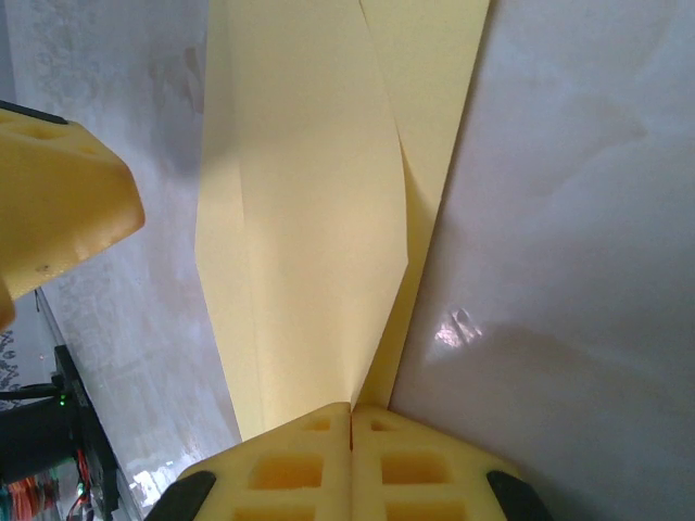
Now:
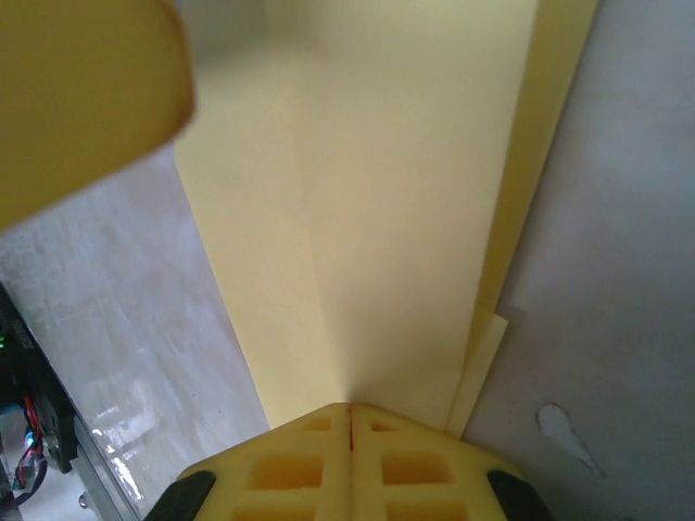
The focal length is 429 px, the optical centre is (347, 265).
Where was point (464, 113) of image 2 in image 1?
[340, 289]
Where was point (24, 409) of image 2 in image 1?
[77, 462]
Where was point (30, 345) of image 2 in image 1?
[85, 404]
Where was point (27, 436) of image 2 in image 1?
[78, 487]
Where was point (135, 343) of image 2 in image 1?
[161, 411]
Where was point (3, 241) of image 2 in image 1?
[70, 309]
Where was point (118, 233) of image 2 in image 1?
[151, 322]
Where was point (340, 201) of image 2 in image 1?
[282, 330]
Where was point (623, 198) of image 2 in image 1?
[423, 359]
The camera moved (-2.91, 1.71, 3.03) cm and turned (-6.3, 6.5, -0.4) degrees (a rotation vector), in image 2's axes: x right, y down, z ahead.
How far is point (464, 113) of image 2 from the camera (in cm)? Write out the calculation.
Same point in image 1: (340, 289)
Lens distortion: small
With the camera's turn undone = (340, 289) rotated by (6.3, -6.5, 0.4) degrees = (291, 242)
Disparity in x = 291 − 464 = -173 px
Pixels from centre = 291 − 347 = -56 px
Depth = (focal length × move right − pixels from centre × move ahead) ÷ disparity = (429 × (-2.91) − (-56) × 3.03) ÷ (-173) = (-1248.39 − (-169.68)) ÷ (-173) = -1078.71 ÷ (-173) = 6.2 cm
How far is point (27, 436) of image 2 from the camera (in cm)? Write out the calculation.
Same point in image 1: (78, 487)
Lens distortion: small
With the camera's turn undone = (78, 487) rotated by (6.3, -6.5, 0.4) degrees = (20, 443)
Disparity in x = 20 − 27 = -7 px, too small to triangulate
Estimated depth ≈ 36.0 cm
